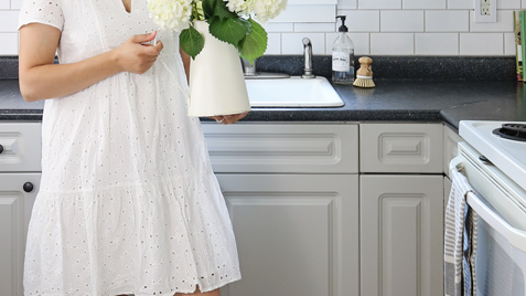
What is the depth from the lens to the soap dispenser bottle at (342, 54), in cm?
330.1
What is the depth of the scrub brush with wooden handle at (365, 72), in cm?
320.3
